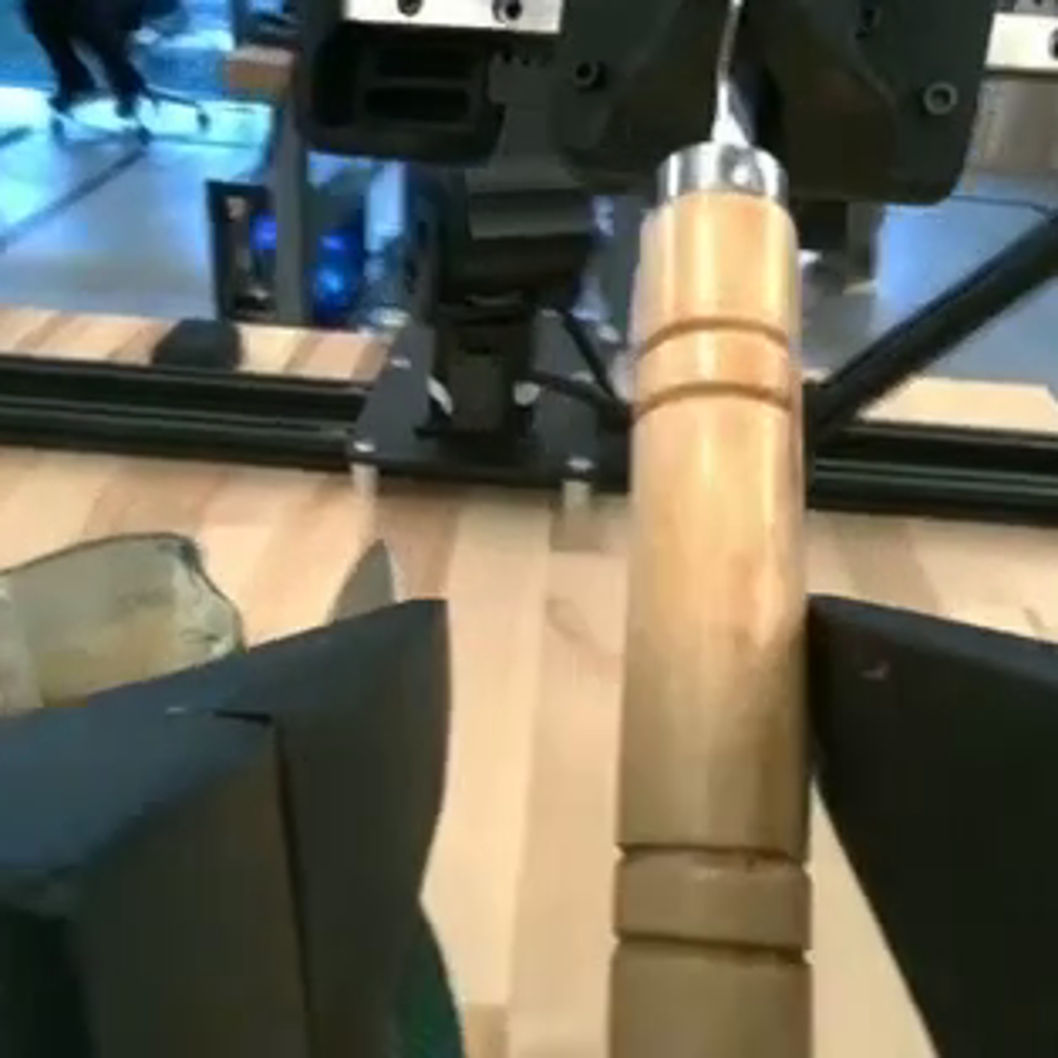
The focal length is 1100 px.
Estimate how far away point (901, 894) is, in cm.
7.7
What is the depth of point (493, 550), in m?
0.51
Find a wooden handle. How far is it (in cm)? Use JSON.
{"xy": [709, 975], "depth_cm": 8.8}
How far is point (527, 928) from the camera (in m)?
0.33
